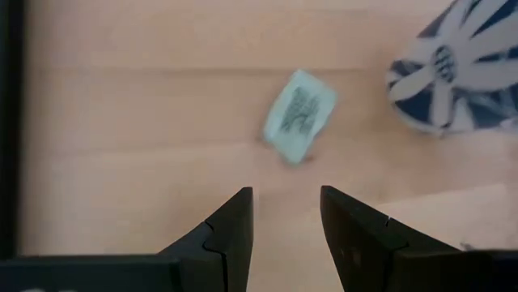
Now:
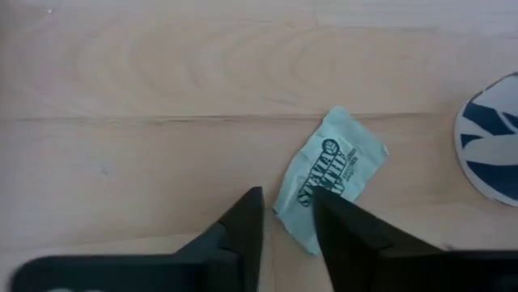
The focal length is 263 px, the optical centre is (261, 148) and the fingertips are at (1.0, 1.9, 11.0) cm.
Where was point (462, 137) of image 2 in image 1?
[389, 84]
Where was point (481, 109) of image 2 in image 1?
[397, 63]
